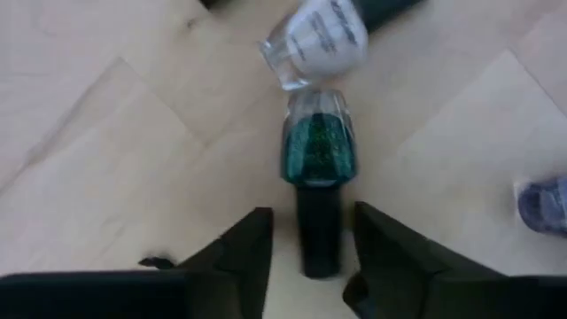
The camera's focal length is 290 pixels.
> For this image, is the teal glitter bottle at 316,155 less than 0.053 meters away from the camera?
No.
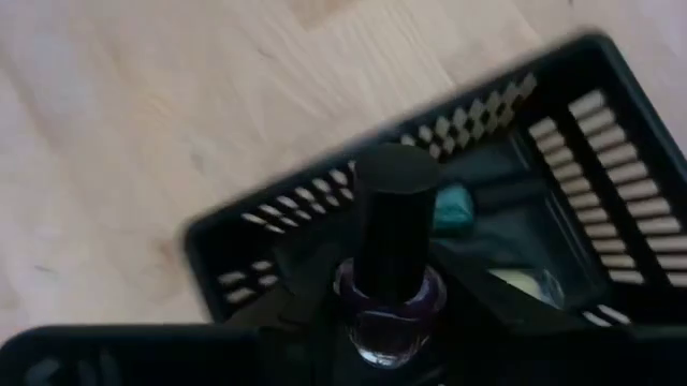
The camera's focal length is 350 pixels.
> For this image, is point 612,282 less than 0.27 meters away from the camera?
Yes.
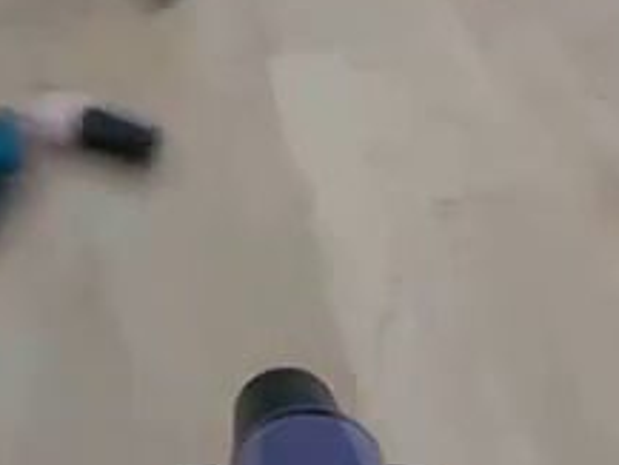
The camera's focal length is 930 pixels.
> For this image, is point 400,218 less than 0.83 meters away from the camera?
Yes.
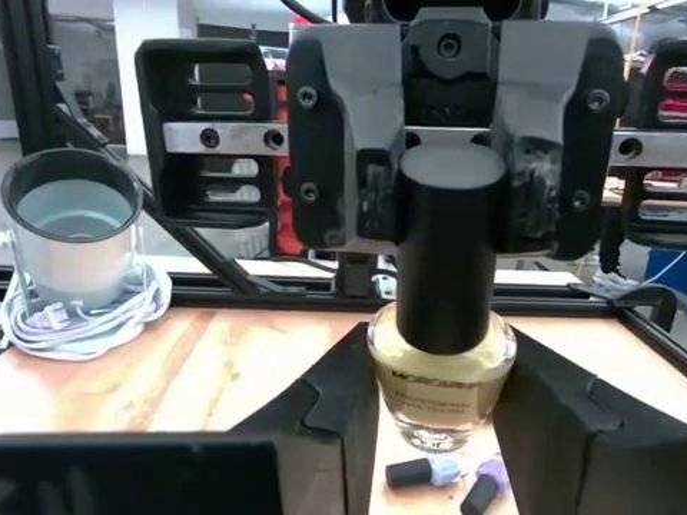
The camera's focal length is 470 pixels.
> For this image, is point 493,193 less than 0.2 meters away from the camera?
Yes.
